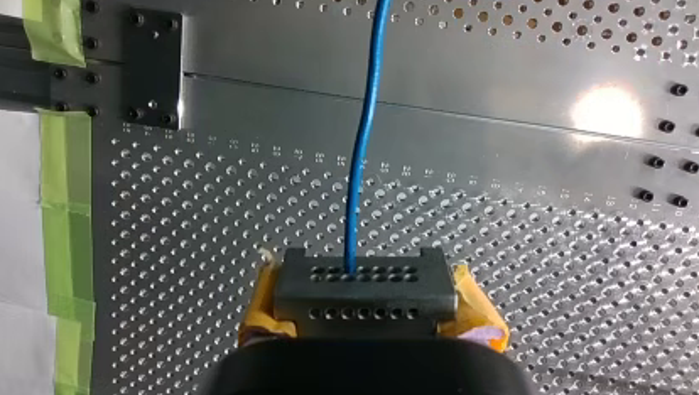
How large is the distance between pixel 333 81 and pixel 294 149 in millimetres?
70

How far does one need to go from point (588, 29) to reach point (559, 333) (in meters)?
0.28

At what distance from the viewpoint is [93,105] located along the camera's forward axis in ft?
1.55

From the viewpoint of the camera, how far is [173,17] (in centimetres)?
44.0

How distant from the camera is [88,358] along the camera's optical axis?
1.787 ft

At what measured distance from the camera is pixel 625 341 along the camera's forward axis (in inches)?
18.85

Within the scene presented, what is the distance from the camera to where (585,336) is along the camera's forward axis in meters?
0.48

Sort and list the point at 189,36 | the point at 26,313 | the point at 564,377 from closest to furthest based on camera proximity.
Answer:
the point at 189,36, the point at 564,377, the point at 26,313

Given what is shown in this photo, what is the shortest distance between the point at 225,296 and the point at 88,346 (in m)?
0.17

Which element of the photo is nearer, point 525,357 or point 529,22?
point 529,22

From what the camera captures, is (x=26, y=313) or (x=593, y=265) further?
(x=26, y=313)

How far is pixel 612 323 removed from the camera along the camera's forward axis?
1.561 feet

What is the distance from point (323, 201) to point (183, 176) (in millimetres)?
134

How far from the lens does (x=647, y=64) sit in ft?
1.36

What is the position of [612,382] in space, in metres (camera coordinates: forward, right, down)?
(0.492, 0.257, 0.181)

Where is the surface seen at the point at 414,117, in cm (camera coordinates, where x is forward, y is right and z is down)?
(44.4, 5.7, -7.0)

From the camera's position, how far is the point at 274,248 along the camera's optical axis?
1.608 ft

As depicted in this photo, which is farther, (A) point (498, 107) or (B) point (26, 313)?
(B) point (26, 313)

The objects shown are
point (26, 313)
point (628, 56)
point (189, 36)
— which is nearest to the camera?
point (628, 56)

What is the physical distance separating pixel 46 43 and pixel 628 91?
19.78 inches

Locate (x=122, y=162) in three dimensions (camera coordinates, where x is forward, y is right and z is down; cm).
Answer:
(48.3, -21.3, -3.2)

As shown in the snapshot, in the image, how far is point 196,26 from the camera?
0.44 meters

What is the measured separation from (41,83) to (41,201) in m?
0.11
